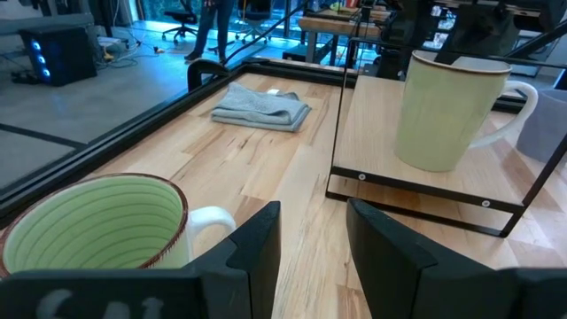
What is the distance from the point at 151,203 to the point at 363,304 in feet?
0.60

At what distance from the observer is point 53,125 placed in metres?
2.19

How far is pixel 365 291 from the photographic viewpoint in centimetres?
8.8

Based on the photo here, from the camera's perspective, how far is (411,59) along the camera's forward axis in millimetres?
301

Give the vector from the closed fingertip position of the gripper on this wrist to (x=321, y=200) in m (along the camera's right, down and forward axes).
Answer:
(0.031, 0.027, 0.235)

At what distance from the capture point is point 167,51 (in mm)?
4261

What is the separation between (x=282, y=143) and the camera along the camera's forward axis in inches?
17.89

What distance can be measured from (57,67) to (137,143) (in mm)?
3256

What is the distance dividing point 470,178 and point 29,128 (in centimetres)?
279.2

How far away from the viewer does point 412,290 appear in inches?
2.41

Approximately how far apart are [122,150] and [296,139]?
259 millimetres

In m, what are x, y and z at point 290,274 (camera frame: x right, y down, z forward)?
(0.003, 0.100, 0.256)

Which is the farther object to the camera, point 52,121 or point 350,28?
point 52,121

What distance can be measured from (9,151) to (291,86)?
2.17 meters

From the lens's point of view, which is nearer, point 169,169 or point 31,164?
point 169,169

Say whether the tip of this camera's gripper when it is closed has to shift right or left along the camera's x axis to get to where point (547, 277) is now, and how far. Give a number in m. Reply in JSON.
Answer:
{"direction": "right", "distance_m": 0.021}

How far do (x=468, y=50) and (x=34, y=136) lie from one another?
2646 millimetres

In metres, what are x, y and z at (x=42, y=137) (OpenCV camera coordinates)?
(-1.739, -0.175, 2.017)

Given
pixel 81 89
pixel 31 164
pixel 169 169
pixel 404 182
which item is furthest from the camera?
pixel 81 89

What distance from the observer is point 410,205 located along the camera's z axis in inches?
13.66

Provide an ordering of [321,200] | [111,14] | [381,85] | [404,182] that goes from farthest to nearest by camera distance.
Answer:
[111,14], [381,85], [321,200], [404,182]

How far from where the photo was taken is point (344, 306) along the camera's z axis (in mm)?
234

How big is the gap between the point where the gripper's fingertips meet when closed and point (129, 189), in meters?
0.14

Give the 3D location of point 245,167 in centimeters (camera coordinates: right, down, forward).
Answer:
(-5.5, 0.7, 39.2)

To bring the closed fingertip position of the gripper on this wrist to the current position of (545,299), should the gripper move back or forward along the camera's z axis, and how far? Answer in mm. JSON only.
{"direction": "back", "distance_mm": 74}

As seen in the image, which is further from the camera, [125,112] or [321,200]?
[125,112]

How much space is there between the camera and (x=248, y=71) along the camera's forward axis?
770 millimetres
